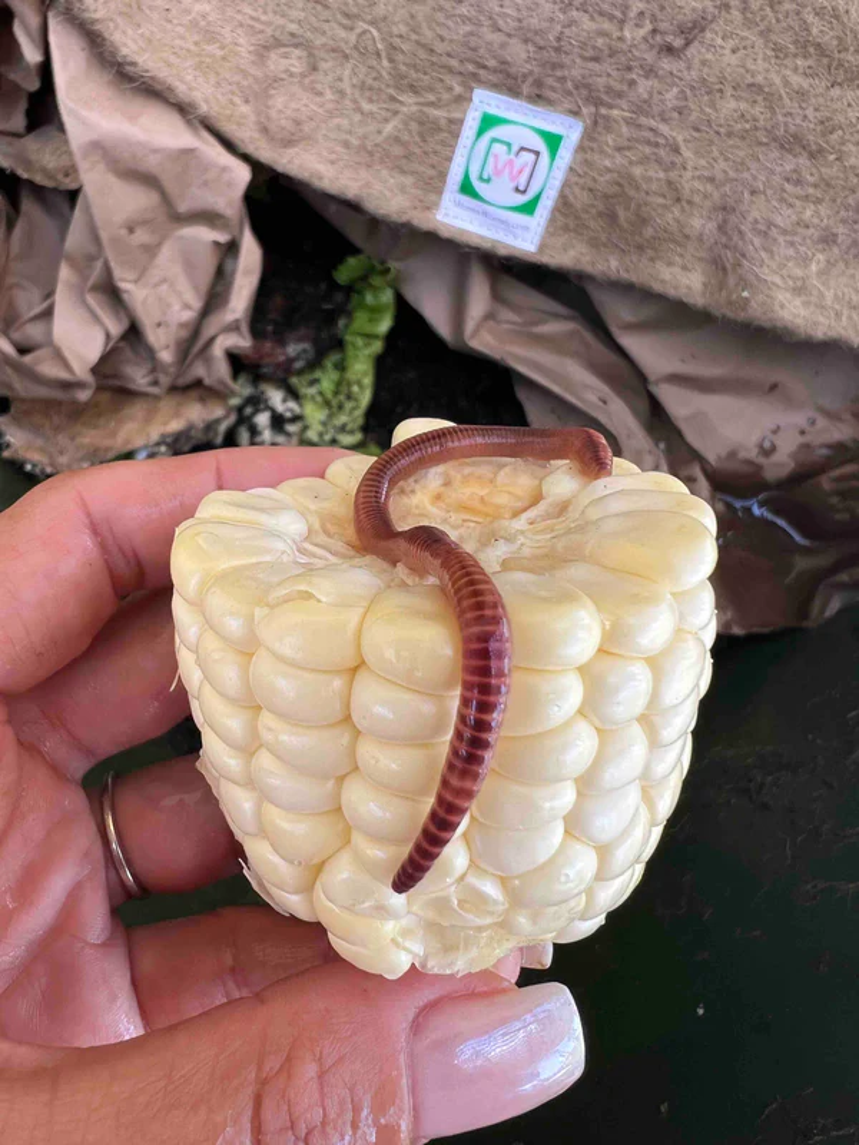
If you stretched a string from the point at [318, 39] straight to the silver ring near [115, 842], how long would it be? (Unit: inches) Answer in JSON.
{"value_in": 4.2}
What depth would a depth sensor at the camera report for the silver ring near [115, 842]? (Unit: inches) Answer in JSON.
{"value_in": 5.4}
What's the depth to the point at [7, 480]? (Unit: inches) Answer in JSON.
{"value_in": 7.3}
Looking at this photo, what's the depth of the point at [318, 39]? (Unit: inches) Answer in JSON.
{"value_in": 6.1}
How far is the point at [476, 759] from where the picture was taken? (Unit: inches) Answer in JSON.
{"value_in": 3.5}
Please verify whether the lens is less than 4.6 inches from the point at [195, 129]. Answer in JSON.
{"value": false}
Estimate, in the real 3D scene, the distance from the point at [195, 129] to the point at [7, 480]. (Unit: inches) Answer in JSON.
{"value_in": 2.5}
